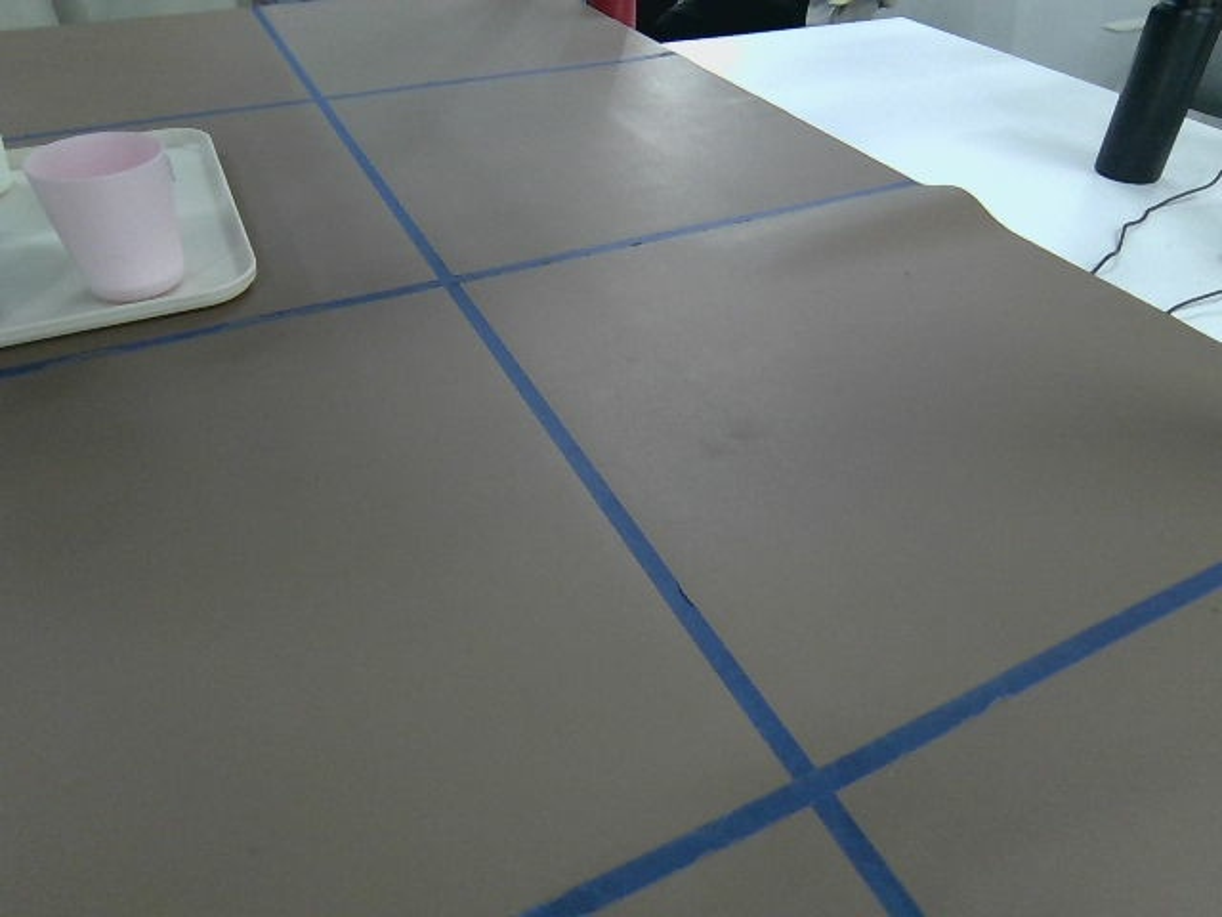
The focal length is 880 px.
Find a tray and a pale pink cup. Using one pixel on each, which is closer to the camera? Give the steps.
Tray: pixel (44, 297), depth ≈ 55.2 cm
Pale pink cup: pixel (104, 186), depth ≈ 49.3 cm
Comparison: 49.3 < 55.2
Closer: pale pink cup
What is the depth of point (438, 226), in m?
0.645
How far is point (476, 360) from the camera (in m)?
0.510
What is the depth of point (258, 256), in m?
0.604
